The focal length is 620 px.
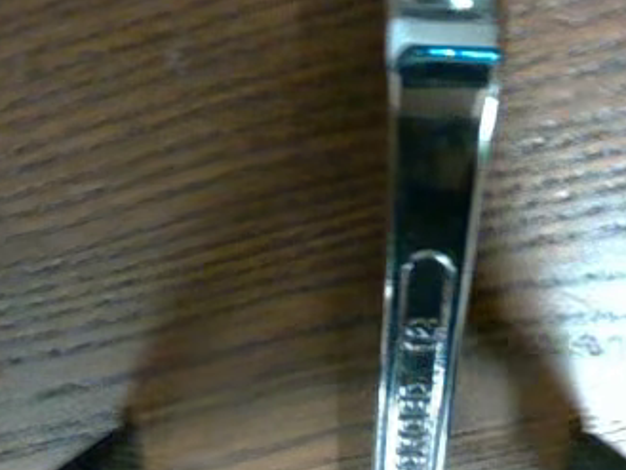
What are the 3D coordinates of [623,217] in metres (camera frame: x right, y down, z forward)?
(0.042, -0.002, 0.082)

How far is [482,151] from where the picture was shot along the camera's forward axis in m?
0.076

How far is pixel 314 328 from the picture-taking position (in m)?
0.090

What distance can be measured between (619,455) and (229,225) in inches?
2.40

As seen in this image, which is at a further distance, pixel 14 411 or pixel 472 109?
pixel 14 411

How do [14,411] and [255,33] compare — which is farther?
[14,411]

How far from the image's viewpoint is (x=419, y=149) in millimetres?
75

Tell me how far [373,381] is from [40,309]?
5.0 cm

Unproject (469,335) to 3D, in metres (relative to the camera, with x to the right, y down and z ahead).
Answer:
(0.023, 0.015, 0.089)

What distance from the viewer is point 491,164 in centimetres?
8.1

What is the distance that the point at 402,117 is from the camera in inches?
2.93

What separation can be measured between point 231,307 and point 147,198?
0.019 metres

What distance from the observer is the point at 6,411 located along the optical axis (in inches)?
3.89

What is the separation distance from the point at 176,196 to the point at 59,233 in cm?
1.8

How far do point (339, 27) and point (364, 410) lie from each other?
0.056m

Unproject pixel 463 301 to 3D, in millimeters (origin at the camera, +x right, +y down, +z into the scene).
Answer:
(21, 9, 84)

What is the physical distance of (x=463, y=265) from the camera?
0.082 metres

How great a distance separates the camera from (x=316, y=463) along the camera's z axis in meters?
0.099

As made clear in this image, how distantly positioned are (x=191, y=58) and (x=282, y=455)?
0.062 meters

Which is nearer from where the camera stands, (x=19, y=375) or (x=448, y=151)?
(x=448, y=151)

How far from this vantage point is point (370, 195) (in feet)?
0.271
